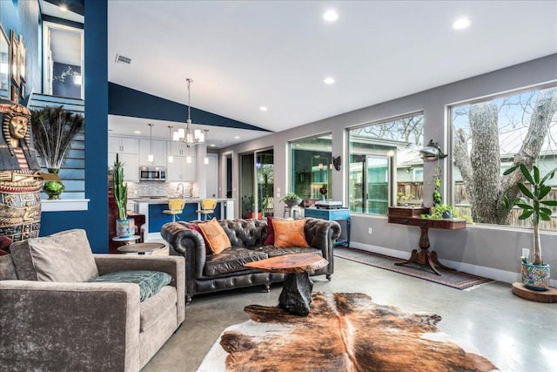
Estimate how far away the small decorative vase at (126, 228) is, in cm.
357.7
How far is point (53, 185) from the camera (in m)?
3.234
